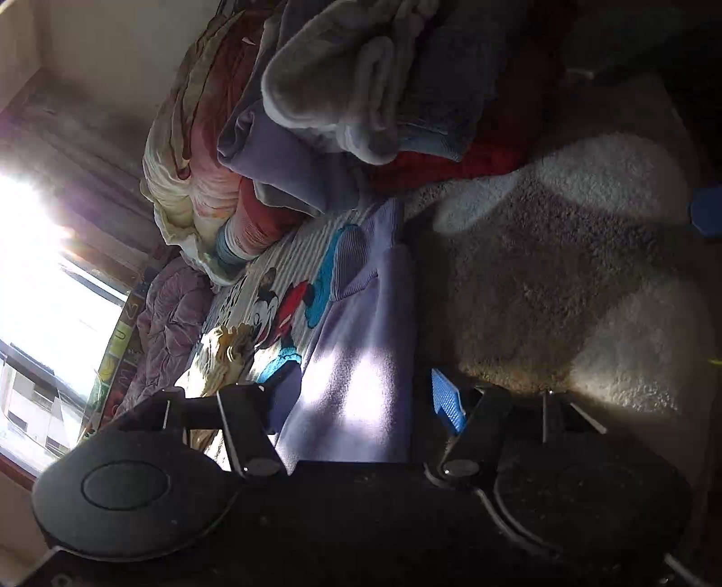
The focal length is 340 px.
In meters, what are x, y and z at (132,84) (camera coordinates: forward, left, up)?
(1.142, 1.152, 1.032)

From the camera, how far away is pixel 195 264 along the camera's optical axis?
1.324 metres

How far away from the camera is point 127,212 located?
4.735 ft

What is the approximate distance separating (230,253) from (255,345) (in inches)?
17.70

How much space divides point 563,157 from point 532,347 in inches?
3.72

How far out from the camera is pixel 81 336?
128.5 centimetres

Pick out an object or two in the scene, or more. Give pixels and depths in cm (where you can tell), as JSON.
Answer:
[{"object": "crumpled pink garment", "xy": [172, 312], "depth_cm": 129.8}, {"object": "shaggy rug", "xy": [564, 280], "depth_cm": 10.8}, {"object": "lilac sweatshirt", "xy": [366, 343]}]

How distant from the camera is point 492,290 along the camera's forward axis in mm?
137

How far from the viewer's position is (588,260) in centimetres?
10.2

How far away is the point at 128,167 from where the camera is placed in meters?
1.428

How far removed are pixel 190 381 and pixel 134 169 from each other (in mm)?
1590

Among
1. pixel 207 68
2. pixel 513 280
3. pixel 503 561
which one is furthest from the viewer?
pixel 207 68

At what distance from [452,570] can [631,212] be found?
12.3 centimetres

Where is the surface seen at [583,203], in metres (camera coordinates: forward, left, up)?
(0.113, -0.090, 0.036)

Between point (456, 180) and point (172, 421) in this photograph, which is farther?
point (456, 180)

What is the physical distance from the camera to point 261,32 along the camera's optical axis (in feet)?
1.510

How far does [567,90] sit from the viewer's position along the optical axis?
143mm

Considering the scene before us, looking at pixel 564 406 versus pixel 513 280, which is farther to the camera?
pixel 513 280
